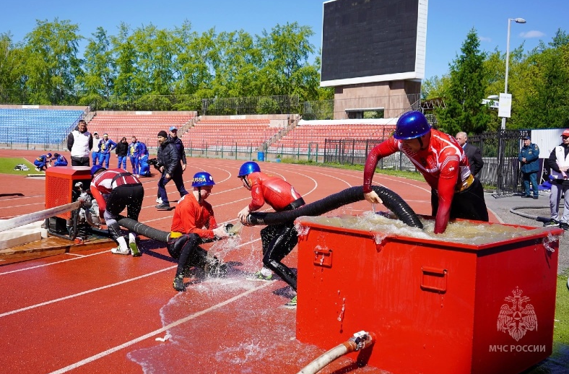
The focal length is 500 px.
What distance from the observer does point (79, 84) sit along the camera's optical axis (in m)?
77.0

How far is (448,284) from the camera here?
3.28 m

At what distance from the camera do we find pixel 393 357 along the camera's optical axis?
12.1 feet

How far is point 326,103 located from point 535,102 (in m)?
18.3

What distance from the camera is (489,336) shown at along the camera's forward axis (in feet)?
11.1

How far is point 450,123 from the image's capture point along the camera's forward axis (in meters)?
32.8

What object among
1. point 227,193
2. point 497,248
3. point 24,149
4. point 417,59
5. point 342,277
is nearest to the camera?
point 497,248

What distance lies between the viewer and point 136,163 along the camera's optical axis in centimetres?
2273

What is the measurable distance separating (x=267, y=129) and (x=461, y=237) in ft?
140

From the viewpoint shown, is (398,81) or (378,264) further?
(398,81)

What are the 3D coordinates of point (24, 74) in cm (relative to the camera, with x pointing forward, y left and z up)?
(7616, 3943, 1706)

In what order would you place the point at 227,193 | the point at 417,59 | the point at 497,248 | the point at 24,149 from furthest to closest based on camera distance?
the point at 24,149 > the point at 417,59 > the point at 227,193 > the point at 497,248

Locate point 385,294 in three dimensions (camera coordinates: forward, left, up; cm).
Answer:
(367, -74, -79)

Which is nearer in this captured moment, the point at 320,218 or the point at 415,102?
the point at 320,218

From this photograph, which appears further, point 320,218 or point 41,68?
point 41,68

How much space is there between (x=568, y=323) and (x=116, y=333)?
4.32m

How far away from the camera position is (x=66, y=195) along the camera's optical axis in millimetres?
8321

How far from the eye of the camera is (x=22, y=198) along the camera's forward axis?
13.9 m

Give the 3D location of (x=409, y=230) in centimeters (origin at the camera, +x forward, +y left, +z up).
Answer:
(375, -93, -33)

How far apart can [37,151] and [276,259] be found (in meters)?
43.9

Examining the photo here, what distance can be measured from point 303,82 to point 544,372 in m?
64.1

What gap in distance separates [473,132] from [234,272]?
29625 mm

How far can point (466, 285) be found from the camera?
3.21 m
